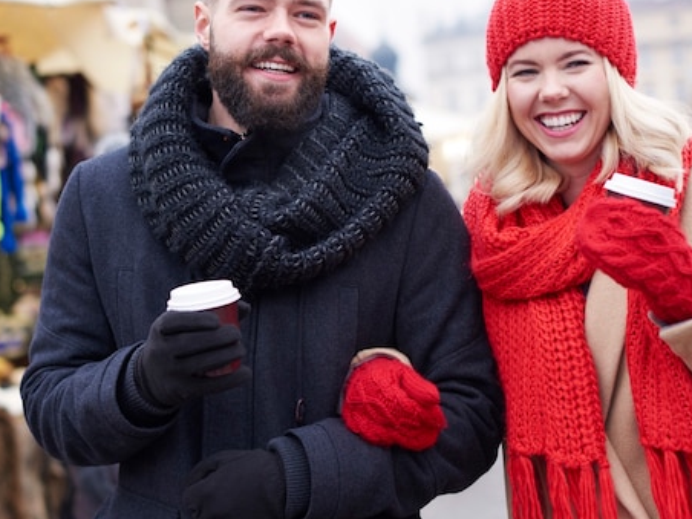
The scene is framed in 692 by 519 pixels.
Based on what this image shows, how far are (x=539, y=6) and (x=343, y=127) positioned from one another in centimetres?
55

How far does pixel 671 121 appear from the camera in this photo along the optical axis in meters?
2.29

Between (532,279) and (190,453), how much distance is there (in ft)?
2.84

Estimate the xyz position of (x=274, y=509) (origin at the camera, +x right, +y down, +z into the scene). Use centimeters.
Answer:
(-14, 50, 197)

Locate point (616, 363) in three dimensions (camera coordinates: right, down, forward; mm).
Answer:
(607, 234, 2170)

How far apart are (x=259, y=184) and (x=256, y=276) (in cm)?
26

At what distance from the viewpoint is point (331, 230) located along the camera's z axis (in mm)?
2202

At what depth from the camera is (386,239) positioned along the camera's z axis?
228 cm

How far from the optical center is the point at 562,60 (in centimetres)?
231

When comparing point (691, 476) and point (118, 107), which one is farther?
point (118, 107)

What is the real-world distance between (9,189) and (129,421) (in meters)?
3.87

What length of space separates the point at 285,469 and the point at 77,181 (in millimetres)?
895

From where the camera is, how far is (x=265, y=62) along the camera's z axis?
88.9 inches

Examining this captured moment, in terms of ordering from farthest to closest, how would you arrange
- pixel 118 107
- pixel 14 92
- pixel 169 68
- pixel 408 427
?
pixel 118 107 → pixel 14 92 → pixel 169 68 → pixel 408 427

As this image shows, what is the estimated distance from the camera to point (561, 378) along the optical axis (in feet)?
7.12

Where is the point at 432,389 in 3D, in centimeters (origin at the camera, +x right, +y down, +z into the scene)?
(18, 27, 203)

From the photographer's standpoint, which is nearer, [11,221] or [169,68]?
[169,68]

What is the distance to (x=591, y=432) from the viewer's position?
7.01ft

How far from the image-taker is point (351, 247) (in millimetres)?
2182

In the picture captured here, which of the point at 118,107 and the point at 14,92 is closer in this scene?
the point at 14,92

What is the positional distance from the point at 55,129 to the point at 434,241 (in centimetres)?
458

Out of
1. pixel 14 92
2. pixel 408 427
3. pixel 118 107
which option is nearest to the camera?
pixel 408 427

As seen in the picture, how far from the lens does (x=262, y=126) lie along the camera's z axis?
228cm
